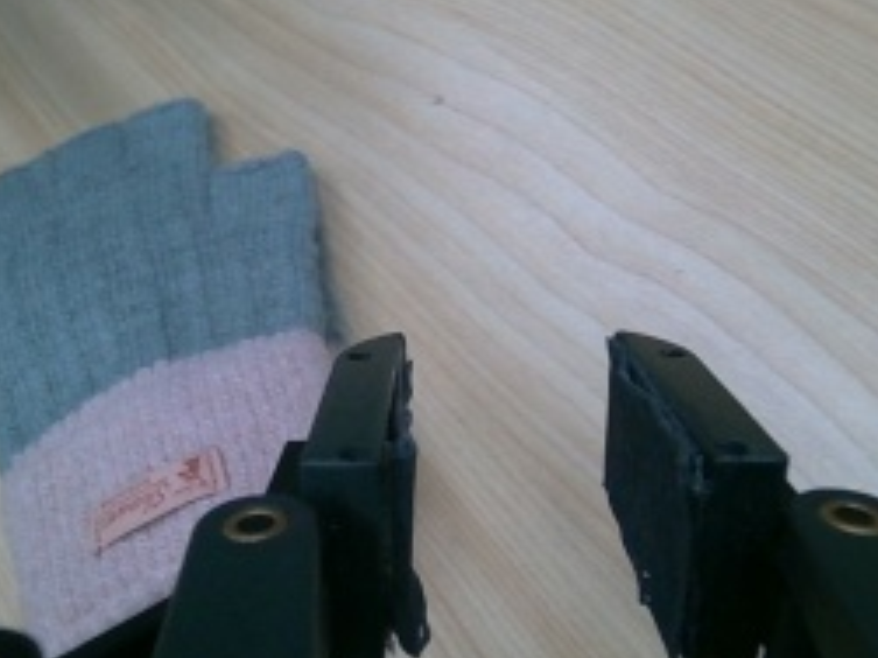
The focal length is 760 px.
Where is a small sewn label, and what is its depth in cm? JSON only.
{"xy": [187, 481], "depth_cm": 15.5}
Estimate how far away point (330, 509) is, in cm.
7.4
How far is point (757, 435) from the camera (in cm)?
7.6
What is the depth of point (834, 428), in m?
0.178
